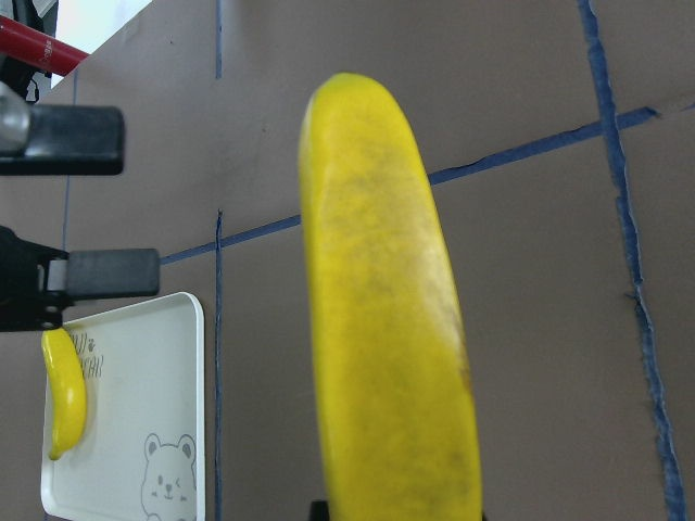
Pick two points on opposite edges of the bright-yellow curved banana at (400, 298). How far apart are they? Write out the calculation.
Real size: about 3.6 cm
Edge pixels: (311, 306), (457, 293)
Size in the image = sqrt((457 - 311)^2 + (306 - 293)^2) = 147 px
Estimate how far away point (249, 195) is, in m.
0.539
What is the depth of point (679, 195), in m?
0.293
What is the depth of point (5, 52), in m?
0.939
